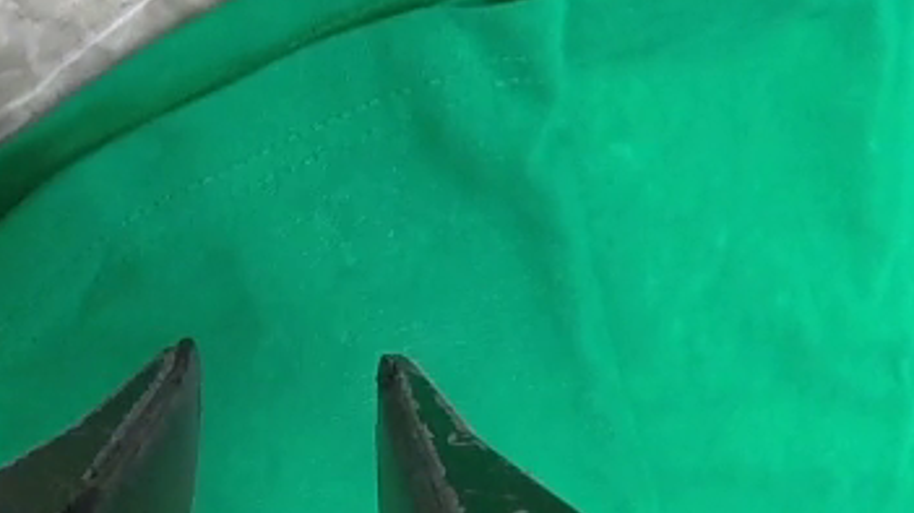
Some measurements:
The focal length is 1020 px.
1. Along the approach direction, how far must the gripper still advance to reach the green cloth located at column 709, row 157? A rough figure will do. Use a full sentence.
Projected onto the approach axis, the distance from the fingertips to the green cloth located at column 709, row 157 comes to 9cm.
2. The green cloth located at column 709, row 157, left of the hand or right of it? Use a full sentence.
In this image, the green cloth located at column 709, row 157 sits on the gripper's right.
